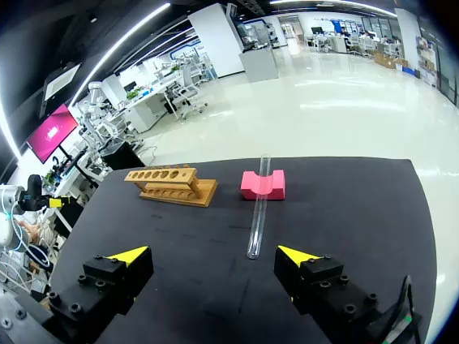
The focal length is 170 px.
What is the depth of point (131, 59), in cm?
453.9
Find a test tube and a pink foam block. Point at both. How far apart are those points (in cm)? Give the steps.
Test tube: at (259, 207), depth ≈ 31.6 cm
Pink foam block: at (272, 186), depth ≈ 29.0 cm
Difference in the image plane ≈ 4.3 cm
Depth difference = 31.6 - 29.0 = 2.6 cm
Total distance = sqrt(difference in the image plane^2 + depth difference^2) = sqrt(4.3^2 + 2.6^2) = 5.0 cm
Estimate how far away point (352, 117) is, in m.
1.484
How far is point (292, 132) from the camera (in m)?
1.690
